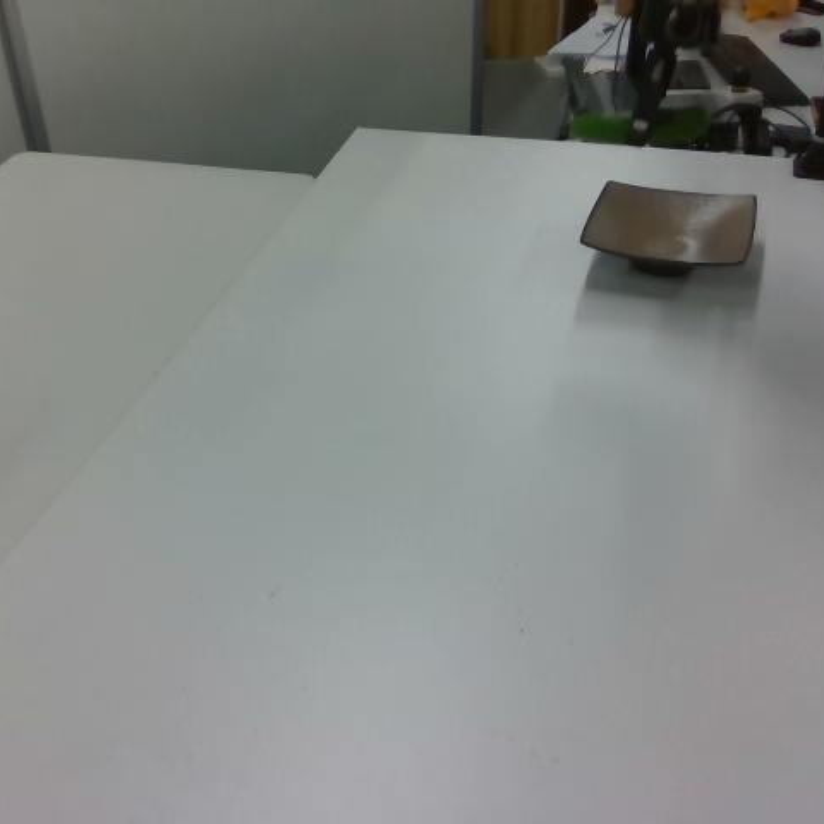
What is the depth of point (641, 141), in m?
1.283
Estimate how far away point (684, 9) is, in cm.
118.2
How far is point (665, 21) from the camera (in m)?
1.193
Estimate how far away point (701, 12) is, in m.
1.184
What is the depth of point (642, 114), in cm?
124.6
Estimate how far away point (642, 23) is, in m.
1.218
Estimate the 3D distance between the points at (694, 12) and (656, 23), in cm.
4.1
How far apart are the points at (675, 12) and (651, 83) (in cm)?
8.4
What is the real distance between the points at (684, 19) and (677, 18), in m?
0.008
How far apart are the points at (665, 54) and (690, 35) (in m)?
0.033
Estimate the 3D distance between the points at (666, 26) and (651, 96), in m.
0.078
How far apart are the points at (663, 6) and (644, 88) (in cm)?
9.0
